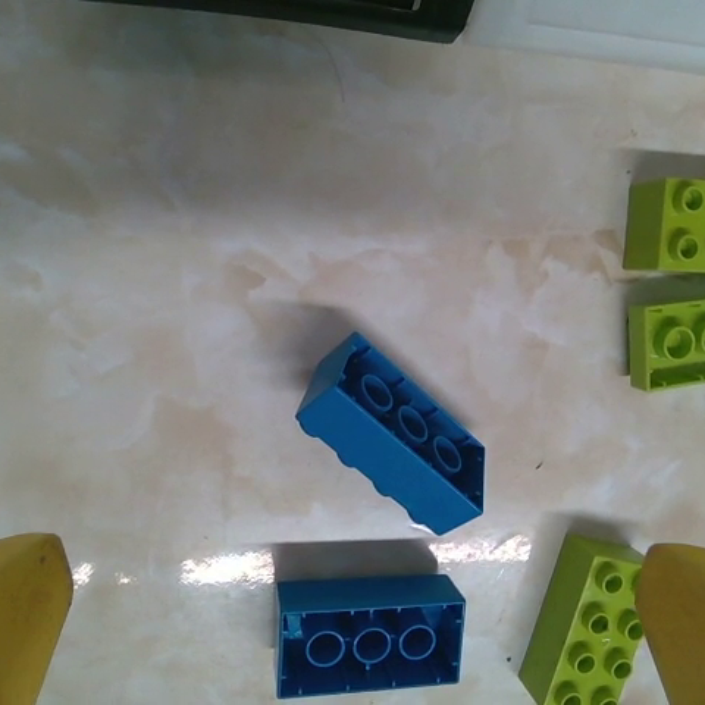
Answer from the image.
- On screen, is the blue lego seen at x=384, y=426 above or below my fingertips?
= above
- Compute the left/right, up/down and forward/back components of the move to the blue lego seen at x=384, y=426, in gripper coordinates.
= 0.9 centimeters right, then 2.1 centimeters down, then 7.5 centimeters forward
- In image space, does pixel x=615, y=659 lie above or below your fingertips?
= below
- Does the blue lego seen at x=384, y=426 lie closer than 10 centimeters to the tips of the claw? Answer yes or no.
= yes
